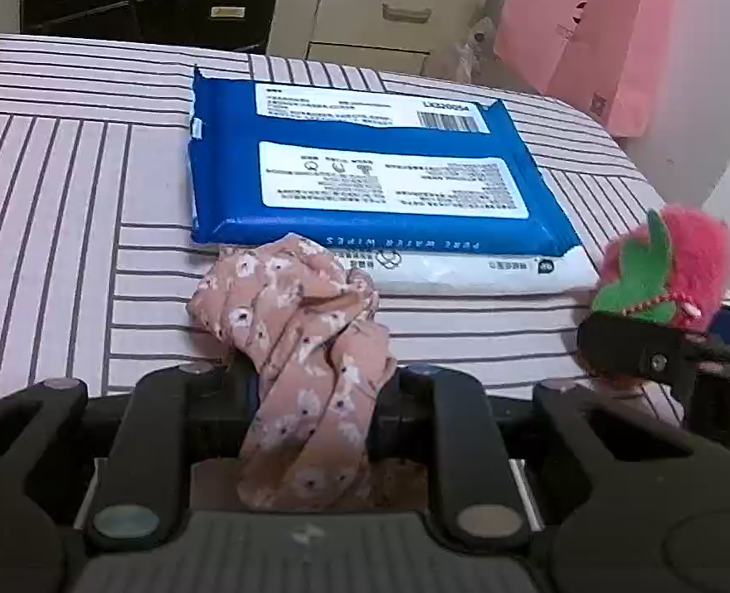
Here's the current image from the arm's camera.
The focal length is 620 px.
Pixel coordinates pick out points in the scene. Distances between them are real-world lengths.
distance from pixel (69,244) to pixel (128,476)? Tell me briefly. Estimated: 0.137 metres.
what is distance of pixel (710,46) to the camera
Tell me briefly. The camera is 0.665 metres from pixel (710,46).
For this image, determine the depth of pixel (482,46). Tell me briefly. That's 1.097 metres.
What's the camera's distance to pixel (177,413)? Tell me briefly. Looks like 0.093 metres.
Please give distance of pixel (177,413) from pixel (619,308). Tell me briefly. I get 0.166 metres.
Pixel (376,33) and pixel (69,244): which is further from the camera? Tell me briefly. Pixel (376,33), it's more distant.
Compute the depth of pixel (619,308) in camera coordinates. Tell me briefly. Approximately 0.208 metres.
